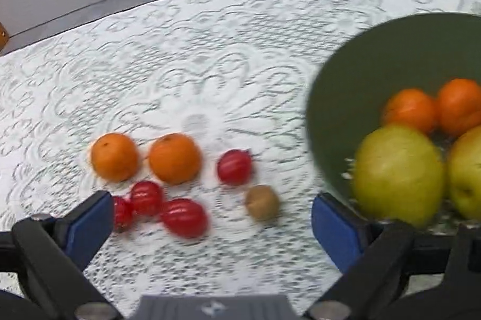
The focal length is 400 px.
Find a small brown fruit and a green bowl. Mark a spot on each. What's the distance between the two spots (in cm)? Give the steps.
Small brown fruit: pixel (263, 202), depth ≈ 27.6 cm
Green bowl: pixel (460, 44), depth ≈ 26.6 cm
Difference across the image ≈ 19.5 cm
Depth difference = 27.6 − 26.6 = 1.0 cm
Distance = √(difference across the image² + depth difference²) = √(19.5² + 1.0²) = 19.5 cm
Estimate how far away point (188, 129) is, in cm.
38.8
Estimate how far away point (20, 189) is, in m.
0.403
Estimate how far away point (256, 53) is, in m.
0.447
